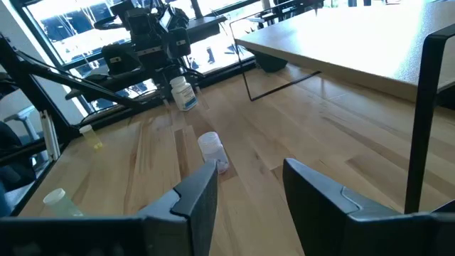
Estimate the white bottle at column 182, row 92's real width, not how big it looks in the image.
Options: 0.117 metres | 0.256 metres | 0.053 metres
0.053 metres

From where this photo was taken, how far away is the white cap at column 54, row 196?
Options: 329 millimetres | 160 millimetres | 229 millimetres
329 millimetres

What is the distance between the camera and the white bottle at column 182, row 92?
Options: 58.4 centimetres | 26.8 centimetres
58.4 centimetres

